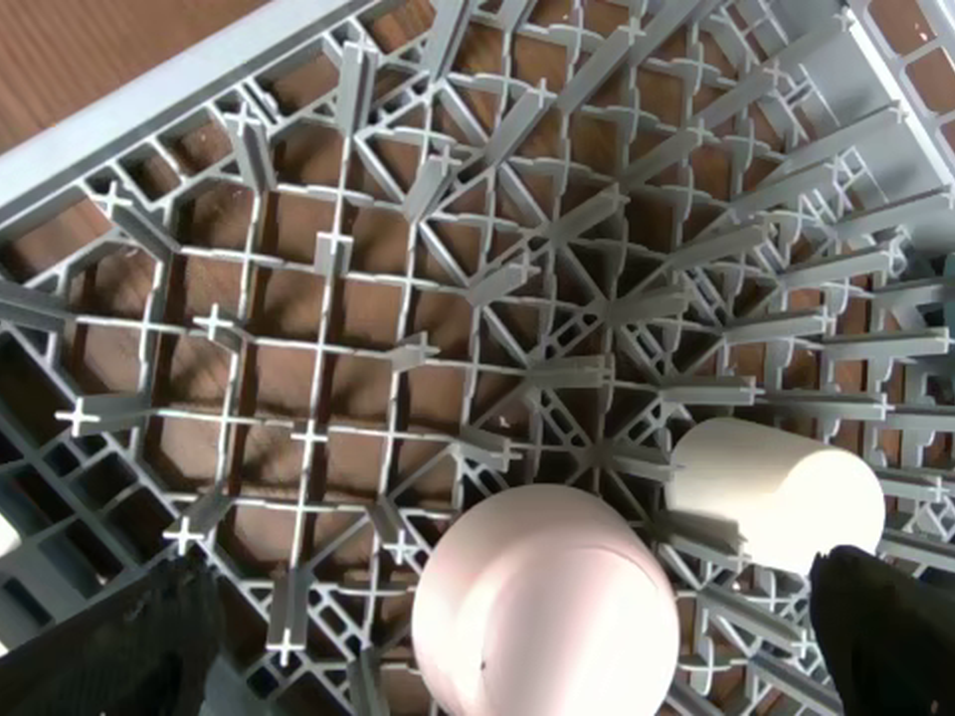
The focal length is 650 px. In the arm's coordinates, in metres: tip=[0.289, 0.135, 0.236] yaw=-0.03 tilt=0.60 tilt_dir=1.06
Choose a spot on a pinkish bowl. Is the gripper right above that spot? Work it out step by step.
Pinkish bowl: at (542, 595)
Where the gripper would land: (357, 456)
Error right in the image ~ 0.064 m
Error up in the image ~ -0.048 m
Image right, in the arm's axes = (cos(yaw), sin(yaw)) = (cos(-0.03), sin(-0.03)) = (1.000, -0.030)
Image up, in the arm's axes = (-sin(yaw), cos(yaw)) = (0.030, 1.000)
Move = error right * image right + error up * image up = 0.064 * (1.000, -0.030) + (-0.048) * (0.030, 1.000) = (0.063, -0.050) m
Target = tip + move = (0.289, 0.135) + (0.063, -0.050) = (0.352, 0.085) m
Length of the move = sqrt(0.063**2 + (-0.050)**2) = 0.080 m
Lined up (within 0.02 m)? 0.080 >= 0.02, so no
